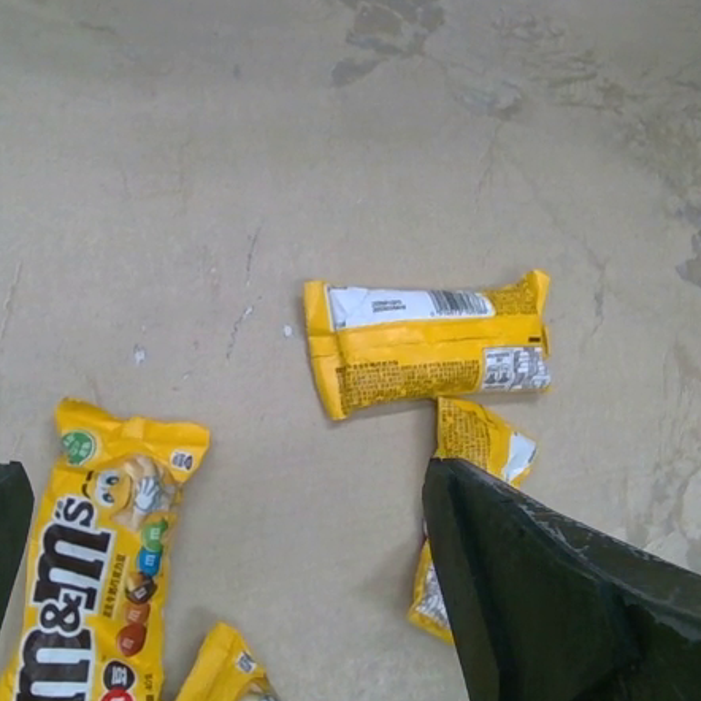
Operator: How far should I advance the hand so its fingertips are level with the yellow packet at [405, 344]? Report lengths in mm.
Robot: 136 millimeters
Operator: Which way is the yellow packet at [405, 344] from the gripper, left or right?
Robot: right
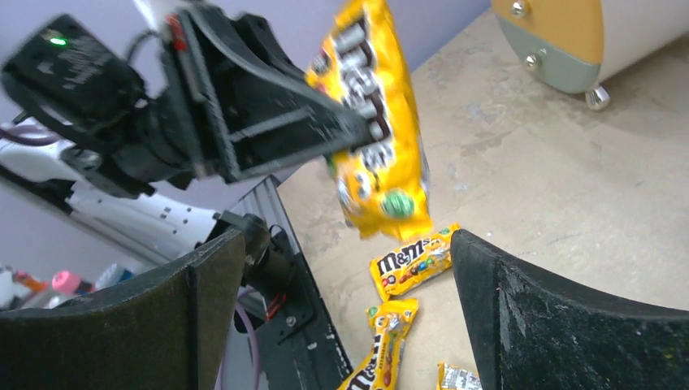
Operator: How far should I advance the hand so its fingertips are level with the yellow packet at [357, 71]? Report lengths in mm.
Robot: 78 millimeters
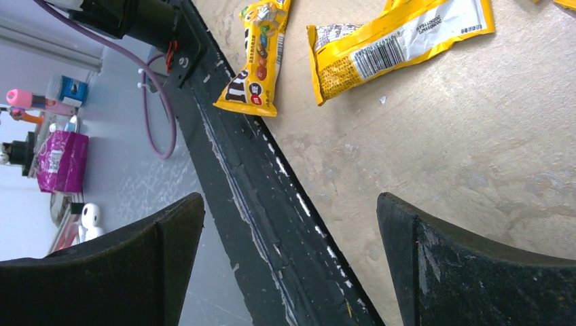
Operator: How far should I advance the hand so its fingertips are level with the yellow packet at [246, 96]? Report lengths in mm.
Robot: 140 millimeters
